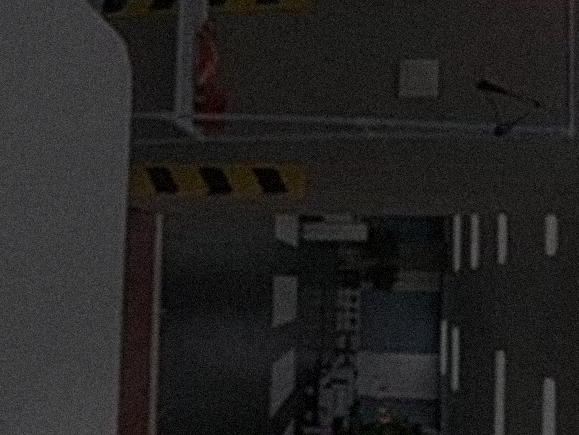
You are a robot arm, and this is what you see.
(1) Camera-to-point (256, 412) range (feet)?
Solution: about 19.3ft
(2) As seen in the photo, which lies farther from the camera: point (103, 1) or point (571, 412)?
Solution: point (571, 412)
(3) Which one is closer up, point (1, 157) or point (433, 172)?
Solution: point (1, 157)
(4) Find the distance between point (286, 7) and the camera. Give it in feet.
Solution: about 7.4ft
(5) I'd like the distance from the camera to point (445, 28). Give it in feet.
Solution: about 7.1ft
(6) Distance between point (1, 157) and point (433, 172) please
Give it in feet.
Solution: about 6.0ft
